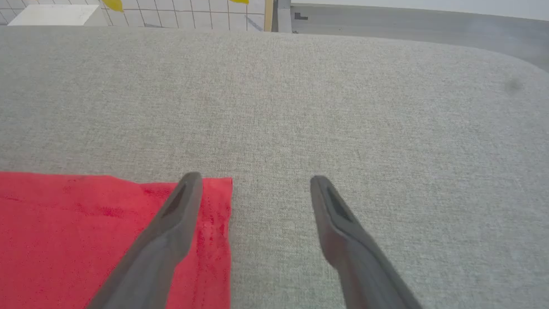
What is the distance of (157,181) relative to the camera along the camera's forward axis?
15.6 cm

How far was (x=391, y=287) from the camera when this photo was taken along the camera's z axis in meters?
0.07

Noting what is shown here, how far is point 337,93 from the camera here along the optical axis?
8.63 inches

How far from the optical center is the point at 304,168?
0.17 m

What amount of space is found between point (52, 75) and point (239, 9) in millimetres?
603

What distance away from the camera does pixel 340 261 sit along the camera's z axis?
8.1 cm

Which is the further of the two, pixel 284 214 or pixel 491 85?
pixel 491 85

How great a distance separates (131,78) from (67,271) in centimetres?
15.0

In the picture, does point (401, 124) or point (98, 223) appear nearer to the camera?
point (98, 223)

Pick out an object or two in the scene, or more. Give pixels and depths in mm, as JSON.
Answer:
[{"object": "white box", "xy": [55, 15], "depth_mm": 664}]

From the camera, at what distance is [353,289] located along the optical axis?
0.237 feet

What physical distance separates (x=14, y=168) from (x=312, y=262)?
0.19 meters

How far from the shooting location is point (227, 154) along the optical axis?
174mm

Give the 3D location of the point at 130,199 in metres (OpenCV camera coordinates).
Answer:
(-0.081, 0.025, 0.147)

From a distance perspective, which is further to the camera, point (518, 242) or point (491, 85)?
point (491, 85)

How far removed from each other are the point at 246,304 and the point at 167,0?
786mm

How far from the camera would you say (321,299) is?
13.1cm

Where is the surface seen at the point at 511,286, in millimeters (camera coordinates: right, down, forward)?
(120, 67, 146)
